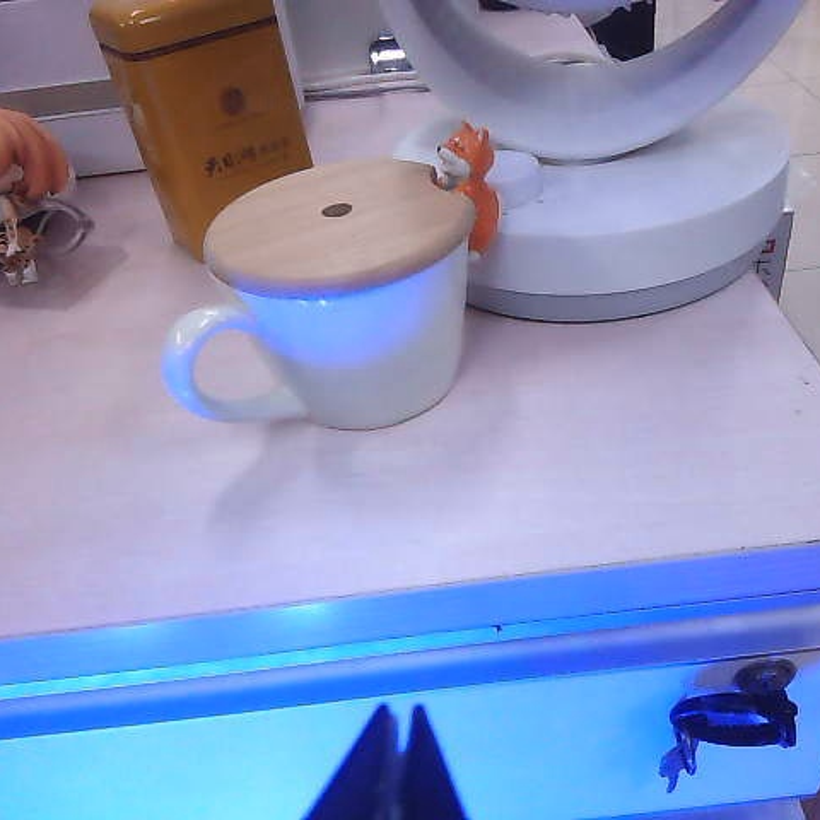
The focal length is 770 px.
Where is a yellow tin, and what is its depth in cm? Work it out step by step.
Position in the image: (197, 67)
Edges: (135, 134), (290, 75)
Size in pixels = √((290 - 135)² + (134 - 75)²) = 166 px
Actual size ≈ 8.9 cm
Distance from the camera = focal length · actual size / size in pixels = 770 · 8.9 / 166 = 41.3 cm
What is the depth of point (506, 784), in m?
0.33
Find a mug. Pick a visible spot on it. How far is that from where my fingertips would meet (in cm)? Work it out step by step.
Where the fingertips would meet: pixel (398, 709), depth ≈ 9.6 cm
Mug: pixel (364, 359), depth ≈ 29.0 cm
Ahead = object depth - fingertip depth = 29.0 - 9.6 = 19.4 cm
Right of the fingertips ≈ -3.1 cm
Down from the fingertips ≈ -5.5 cm
Distance = √(ahead² + right² + down²) = √(19.4² + (-3.1)² + (-5.5)²) = 20.4 cm
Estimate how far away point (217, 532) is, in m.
0.29
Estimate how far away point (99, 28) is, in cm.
39.6
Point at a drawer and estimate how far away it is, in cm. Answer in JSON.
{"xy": [550, 725], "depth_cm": 30.5}
